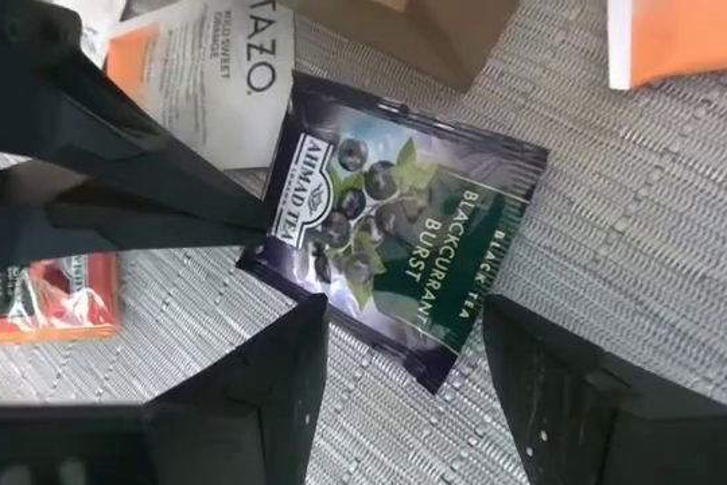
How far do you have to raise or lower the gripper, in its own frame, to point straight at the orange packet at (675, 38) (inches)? 2.5 inches up
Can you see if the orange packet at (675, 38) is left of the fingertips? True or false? False
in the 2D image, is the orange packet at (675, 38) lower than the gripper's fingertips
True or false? False
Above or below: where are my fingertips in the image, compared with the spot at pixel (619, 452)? Above
